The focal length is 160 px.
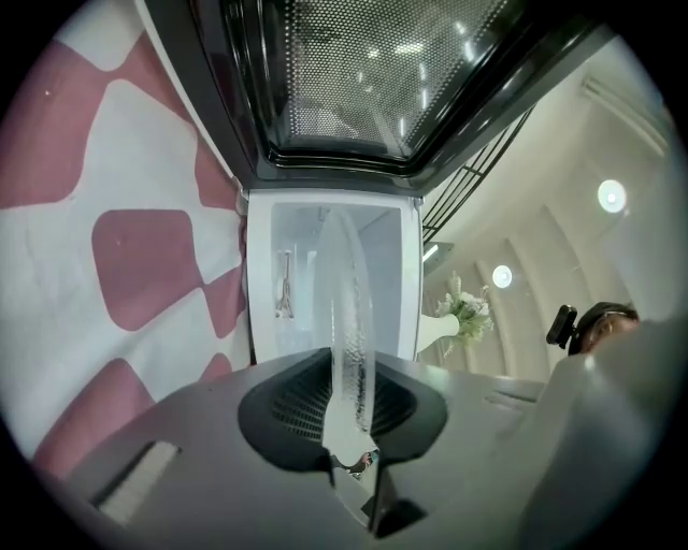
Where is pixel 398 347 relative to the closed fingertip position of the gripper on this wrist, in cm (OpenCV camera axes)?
(7.8, 5.9, 11.7)

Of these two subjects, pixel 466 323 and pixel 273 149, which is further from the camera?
pixel 466 323

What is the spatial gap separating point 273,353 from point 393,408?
0.186 m

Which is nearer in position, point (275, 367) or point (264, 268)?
point (275, 367)

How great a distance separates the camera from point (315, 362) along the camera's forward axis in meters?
0.088

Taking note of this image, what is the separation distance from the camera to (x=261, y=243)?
0.188 meters

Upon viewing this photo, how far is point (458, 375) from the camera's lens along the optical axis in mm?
61

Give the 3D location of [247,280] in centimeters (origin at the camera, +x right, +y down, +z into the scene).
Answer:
(-12.0, 1.0, 19.1)

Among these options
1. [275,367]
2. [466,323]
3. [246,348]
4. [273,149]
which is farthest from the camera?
[466,323]

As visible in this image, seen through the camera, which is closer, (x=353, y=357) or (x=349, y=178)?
(x=353, y=357)

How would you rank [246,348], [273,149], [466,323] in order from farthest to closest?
1. [466,323]
2. [246,348]
3. [273,149]

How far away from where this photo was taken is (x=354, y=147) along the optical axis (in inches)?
5.50

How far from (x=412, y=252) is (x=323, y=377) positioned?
193mm

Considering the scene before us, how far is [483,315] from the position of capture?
13.57 inches

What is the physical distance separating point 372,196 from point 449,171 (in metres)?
0.099

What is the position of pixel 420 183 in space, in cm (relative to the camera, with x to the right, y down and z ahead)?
(9.3, -10.6, 16.5)

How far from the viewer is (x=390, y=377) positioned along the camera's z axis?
70mm

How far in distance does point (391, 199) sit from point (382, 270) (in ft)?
0.364

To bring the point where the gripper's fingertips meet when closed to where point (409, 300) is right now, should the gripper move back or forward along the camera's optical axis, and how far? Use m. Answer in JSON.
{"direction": "forward", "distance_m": 0.112}

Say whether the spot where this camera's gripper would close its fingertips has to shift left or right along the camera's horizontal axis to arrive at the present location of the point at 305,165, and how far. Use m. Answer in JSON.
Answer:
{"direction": "left", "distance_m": 0.043}

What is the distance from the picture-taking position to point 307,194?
0.190m

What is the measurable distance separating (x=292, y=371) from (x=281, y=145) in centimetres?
18.6

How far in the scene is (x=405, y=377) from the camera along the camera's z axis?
2.67 inches

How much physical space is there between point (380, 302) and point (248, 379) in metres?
0.232

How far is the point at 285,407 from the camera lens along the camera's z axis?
0.201 ft

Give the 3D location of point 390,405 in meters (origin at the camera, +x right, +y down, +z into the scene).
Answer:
(0.025, 0.067, 0.067)

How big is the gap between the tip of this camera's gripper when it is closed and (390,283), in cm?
15.4
